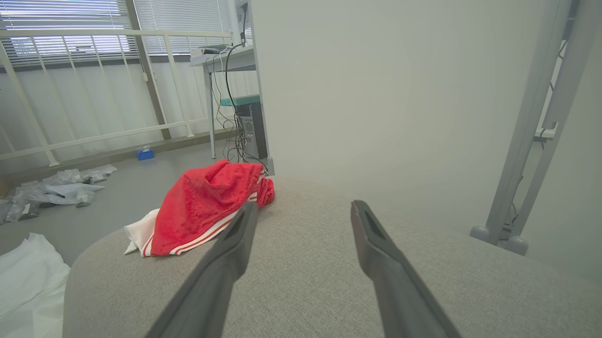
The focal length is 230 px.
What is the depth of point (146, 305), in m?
0.26
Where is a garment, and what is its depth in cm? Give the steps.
Location: (207, 208)
Edges: (154, 232), (262, 166)
Apparent size = sqrt((262 - 154)^2 + (232 - 166)^2) = 127 px
Physical size ≈ 19.1 cm
Depth = focal length * physical size / apparent size = 230 * 19.1 / 127 = 34.6 cm
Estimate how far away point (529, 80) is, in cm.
40.3
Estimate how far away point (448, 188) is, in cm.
57.2
